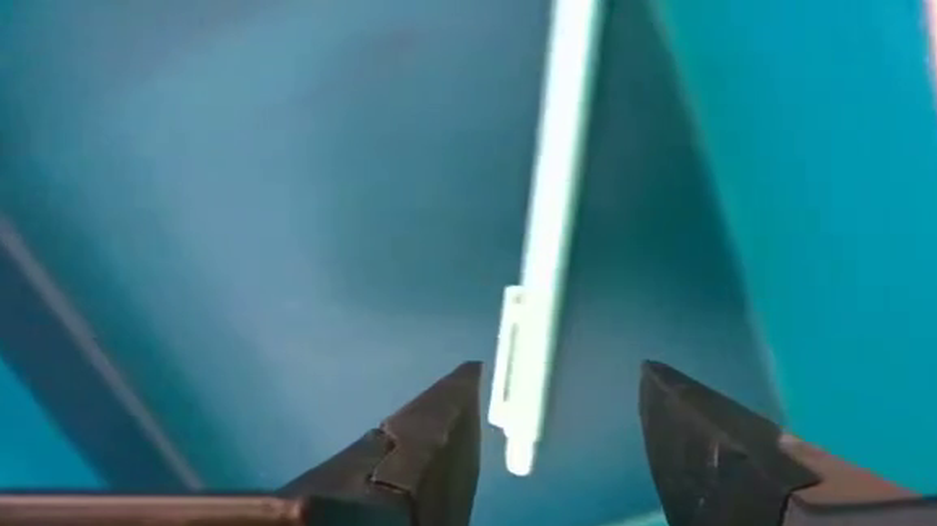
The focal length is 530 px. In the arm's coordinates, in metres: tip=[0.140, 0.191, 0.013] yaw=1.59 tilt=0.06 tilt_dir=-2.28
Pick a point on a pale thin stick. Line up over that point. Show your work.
Pale thin stick: pixel (544, 244)
Spot straight below the gripper: (567, 337)
Error right in the image ≈ -0.007 m
Error up in the image ≈ 0.025 m
Image right, in the arm's axes = (cos(yaw), sin(yaw)) = (cos(1.59), sin(1.59)) = (-0.019, 1.000)
Image up, in the arm's axes = (-sin(yaw), cos(yaw)) = (-1.000, -0.019)
Move = error right · image right + error up · image up = -0.007 · (-0.019, 1.000) + 0.025 · (-1.000, -0.019) = (-0.025, -0.007) m
New position = tip + move = (0.140, 0.191) + (-0.025, -0.007) = (0.115, 0.184) m
Length of the move = √((-0.025)² + (-0.007)²) = 0.026 m
Already lined up (within 0.02 m)? 0.026 ≥ 0.02, so no
